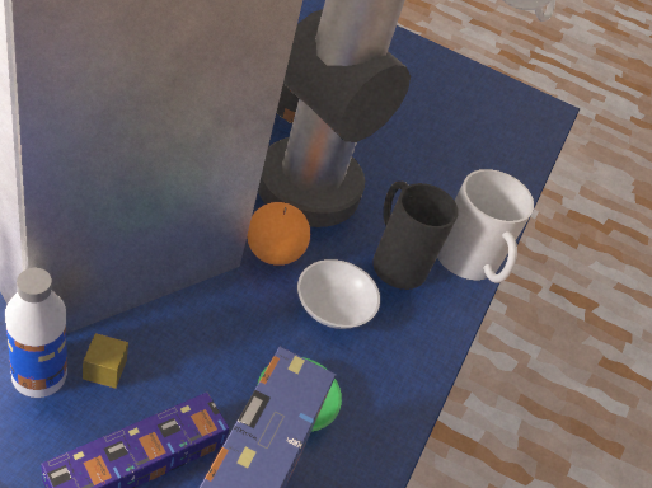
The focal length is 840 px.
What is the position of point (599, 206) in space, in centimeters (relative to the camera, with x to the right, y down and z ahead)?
(77.3, -10.6, 244.8)

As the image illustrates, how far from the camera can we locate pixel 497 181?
3.497ft

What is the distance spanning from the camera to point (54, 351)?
31.02 inches

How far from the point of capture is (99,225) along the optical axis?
79.2 centimetres

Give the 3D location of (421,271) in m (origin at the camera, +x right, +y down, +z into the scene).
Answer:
(0.114, 0.033, 1.021)

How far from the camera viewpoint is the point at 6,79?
24.34 inches

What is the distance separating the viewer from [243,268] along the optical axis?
1006mm

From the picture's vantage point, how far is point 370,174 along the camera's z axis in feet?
3.82

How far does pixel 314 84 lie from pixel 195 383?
0.35m

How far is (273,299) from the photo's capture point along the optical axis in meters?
0.99

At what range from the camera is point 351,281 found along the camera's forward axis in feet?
3.33

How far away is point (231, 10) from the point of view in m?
0.69

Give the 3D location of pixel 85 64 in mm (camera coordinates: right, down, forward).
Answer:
(-185, -139, 639)
